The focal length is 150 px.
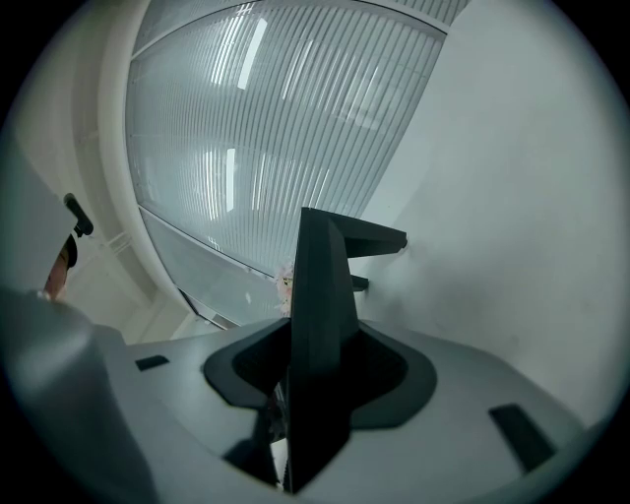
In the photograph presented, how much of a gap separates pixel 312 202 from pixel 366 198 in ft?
0.565

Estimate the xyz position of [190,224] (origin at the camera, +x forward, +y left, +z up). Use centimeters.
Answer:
(66.6, 70.3, 13.4)

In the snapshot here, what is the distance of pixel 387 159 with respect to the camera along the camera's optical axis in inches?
13.74

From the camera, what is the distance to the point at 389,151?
33.3cm

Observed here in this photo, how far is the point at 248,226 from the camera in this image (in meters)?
0.586

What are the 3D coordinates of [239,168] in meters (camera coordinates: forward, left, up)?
(0.448, 0.275, 0.282)

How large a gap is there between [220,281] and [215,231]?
452 mm

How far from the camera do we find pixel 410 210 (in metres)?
0.189

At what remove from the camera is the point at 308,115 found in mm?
323

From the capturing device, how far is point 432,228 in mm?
134

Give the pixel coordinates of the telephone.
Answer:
(320, 285)

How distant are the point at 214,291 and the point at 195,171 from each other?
983 millimetres

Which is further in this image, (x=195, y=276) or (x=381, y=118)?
(x=195, y=276)

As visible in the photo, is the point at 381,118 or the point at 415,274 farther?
the point at 381,118

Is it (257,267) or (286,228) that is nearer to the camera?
(286,228)

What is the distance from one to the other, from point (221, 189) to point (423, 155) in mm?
645

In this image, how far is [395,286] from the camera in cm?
17.0

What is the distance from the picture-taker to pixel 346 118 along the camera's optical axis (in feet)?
1.017
